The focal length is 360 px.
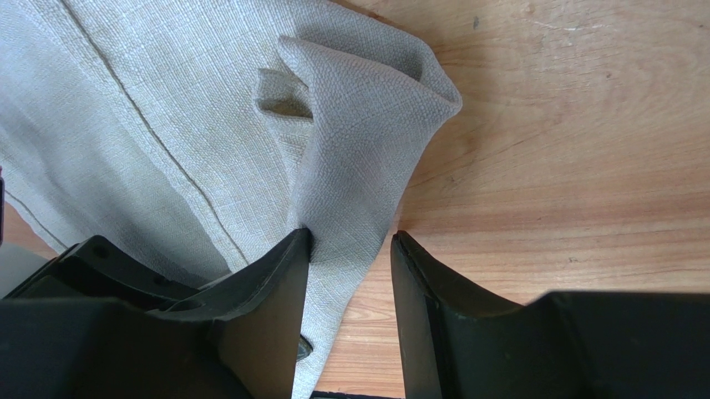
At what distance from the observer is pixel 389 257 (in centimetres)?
16.5

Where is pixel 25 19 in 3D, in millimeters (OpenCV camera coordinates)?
(-135, -75, 148)

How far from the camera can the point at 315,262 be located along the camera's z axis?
0.153 m

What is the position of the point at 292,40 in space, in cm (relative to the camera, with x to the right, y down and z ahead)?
(-1.8, -5.0, 11.3)

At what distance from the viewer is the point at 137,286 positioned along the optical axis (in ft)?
0.584

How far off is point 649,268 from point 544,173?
5.7 cm

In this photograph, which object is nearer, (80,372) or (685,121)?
(80,372)

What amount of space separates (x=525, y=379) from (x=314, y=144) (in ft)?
0.310

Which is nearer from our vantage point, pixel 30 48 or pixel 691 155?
pixel 691 155

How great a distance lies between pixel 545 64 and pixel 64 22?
179mm

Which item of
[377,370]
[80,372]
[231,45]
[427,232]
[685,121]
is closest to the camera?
[80,372]

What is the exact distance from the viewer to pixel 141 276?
0.607 ft

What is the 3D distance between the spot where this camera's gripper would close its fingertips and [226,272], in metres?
0.088

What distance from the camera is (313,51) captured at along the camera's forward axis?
0.357 ft

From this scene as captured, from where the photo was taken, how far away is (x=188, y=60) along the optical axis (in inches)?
5.45

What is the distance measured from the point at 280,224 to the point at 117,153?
3.54 inches

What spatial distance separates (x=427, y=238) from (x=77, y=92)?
0.171m

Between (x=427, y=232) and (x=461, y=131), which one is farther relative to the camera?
(x=427, y=232)

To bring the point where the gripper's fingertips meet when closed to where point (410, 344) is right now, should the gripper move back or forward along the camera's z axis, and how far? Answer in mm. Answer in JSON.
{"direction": "back", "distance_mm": 56}

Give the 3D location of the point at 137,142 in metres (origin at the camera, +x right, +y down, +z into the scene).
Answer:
(-0.100, -0.026, 0.166)

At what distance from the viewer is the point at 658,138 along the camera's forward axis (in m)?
0.110

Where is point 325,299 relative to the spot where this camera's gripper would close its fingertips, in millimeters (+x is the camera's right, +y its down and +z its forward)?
(-11, 31, 19)

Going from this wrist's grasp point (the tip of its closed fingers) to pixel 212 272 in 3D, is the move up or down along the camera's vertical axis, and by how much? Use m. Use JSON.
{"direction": "down", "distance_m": 0.025}

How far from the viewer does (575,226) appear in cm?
13.2

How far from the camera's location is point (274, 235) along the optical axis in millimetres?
170

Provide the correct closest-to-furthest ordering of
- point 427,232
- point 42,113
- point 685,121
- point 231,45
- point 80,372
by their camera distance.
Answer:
point 80,372, point 685,121, point 231,45, point 427,232, point 42,113

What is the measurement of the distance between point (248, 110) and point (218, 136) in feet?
0.065
